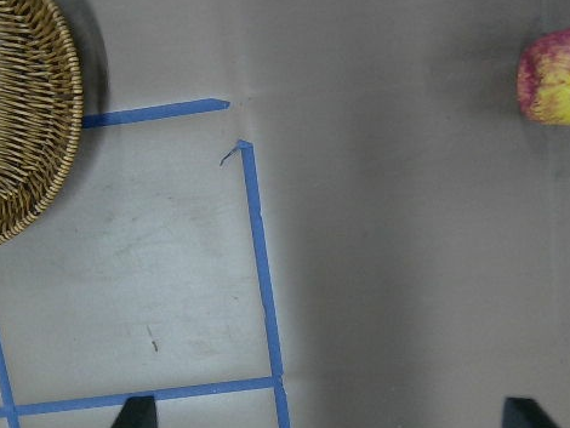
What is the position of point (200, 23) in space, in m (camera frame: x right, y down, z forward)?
(-0.065, -0.146, 0.437)

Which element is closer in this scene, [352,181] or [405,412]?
[352,181]

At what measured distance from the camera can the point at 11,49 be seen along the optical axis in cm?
43.9

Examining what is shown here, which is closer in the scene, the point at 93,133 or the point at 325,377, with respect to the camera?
the point at 93,133

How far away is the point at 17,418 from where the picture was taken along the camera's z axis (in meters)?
0.500

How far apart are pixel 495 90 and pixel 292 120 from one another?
15.9cm

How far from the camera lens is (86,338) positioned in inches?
19.11

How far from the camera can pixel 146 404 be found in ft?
0.431

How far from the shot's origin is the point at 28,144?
45.1cm

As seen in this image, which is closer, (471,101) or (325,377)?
(471,101)

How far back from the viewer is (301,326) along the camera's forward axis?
48.1 cm

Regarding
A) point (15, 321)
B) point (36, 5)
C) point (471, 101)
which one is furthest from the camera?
point (15, 321)

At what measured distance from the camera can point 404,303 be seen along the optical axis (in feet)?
1.564

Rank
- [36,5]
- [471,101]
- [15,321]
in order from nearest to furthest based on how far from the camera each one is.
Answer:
[36,5] → [471,101] → [15,321]

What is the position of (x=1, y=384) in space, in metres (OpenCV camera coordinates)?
(-0.251, 0.151, 0.494)

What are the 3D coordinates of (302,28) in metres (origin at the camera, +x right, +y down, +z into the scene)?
(0.013, -0.142, 0.437)

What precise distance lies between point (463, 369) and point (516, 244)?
116 millimetres

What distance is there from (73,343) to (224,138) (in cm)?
22.2

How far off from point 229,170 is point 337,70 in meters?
0.115

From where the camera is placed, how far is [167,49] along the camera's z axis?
0.441m

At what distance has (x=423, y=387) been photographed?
0.490 m

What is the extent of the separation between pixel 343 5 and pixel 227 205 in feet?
0.588

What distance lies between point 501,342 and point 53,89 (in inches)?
16.53
